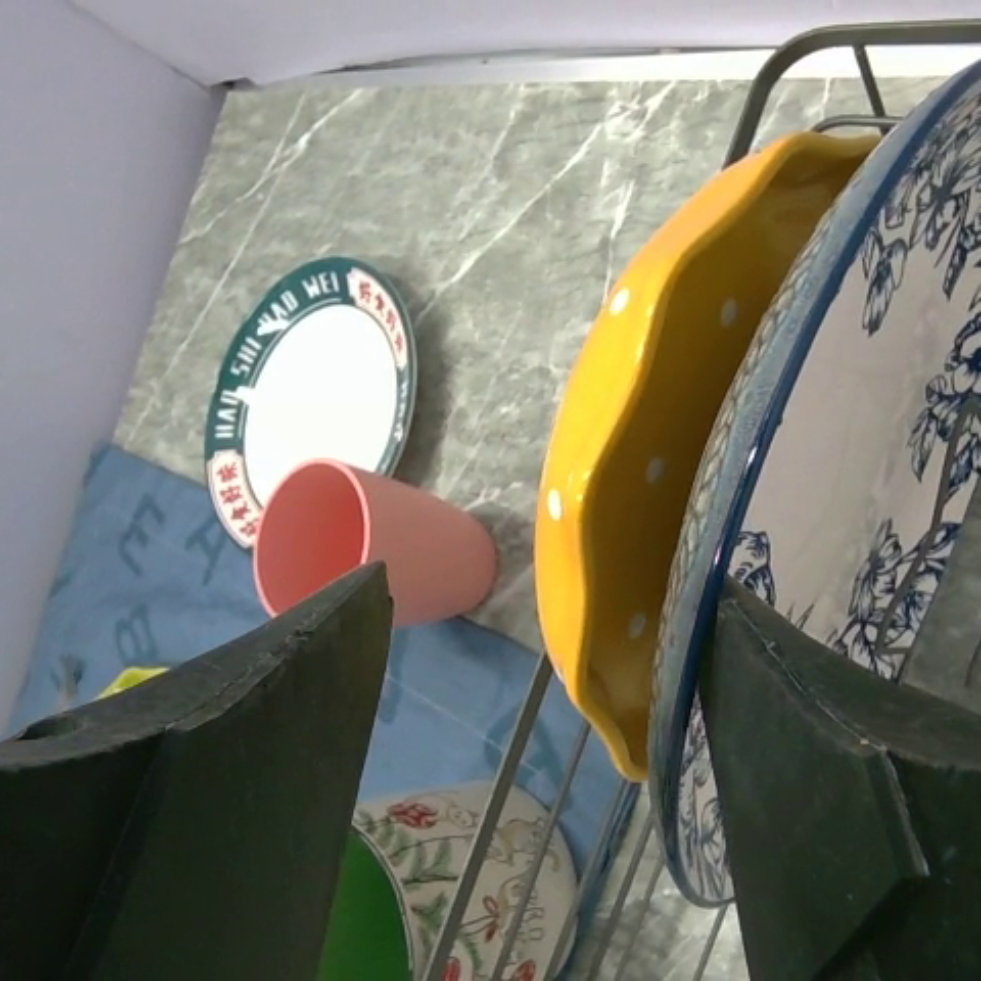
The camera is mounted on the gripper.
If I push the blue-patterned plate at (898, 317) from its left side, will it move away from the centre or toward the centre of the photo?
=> Away from the centre
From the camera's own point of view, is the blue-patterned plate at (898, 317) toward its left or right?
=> Right
